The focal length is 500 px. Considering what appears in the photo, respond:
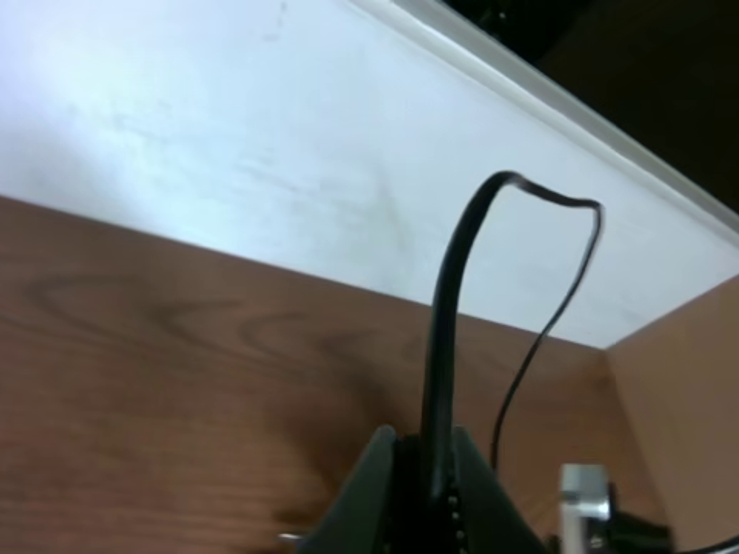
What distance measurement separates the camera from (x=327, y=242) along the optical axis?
25.75 inches

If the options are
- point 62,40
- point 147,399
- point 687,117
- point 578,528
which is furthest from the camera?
point 687,117

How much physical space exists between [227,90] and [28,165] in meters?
0.21

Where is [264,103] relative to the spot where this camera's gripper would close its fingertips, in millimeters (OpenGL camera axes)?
(-106, 195, -384)

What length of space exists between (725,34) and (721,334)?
53.9 cm

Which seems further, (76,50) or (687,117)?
(687,117)

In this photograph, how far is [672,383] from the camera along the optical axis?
91.2 cm

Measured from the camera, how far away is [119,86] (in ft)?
1.49

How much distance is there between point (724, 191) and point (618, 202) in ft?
0.86

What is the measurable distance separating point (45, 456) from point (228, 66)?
0.36 meters

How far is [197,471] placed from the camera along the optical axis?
495 millimetres

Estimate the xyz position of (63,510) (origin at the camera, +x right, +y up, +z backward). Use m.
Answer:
(-0.244, -0.188, -0.427)

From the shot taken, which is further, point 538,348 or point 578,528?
point 538,348

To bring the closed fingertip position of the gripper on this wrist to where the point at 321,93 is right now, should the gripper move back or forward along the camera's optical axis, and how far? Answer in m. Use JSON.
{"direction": "forward", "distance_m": 0.379}

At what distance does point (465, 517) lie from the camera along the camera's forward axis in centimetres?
6.1

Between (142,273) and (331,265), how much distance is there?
0.23 metres

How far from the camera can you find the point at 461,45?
17.85 inches

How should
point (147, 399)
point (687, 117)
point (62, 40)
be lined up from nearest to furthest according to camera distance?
point (62, 40) → point (147, 399) → point (687, 117)

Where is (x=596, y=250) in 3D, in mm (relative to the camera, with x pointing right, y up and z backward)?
(350, 41, -738)

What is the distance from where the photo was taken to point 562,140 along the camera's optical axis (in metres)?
0.55

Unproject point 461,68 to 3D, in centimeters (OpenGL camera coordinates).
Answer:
(8.7, 19.7, -46.4)

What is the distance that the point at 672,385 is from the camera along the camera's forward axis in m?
0.91

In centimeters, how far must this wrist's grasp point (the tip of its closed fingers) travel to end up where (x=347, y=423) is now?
53.7

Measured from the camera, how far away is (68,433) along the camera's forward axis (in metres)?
0.46

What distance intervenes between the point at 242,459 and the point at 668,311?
0.85 meters

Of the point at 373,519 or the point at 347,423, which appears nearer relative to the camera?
the point at 373,519

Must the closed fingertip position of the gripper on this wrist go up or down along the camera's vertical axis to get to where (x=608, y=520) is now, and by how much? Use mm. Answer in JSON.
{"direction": "down", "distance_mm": 85}
